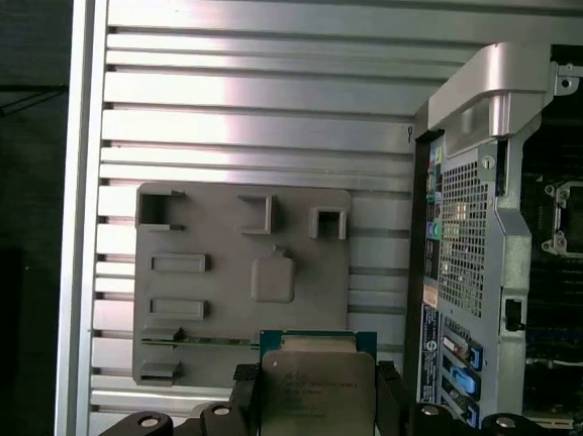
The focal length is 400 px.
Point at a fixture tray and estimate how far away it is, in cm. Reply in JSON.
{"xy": [214, 330], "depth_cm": 41.0}
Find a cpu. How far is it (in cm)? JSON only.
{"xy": [316, 401], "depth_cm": 14.9}
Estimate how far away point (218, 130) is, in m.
0.42
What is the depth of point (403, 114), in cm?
41.5
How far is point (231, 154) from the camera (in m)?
0.42
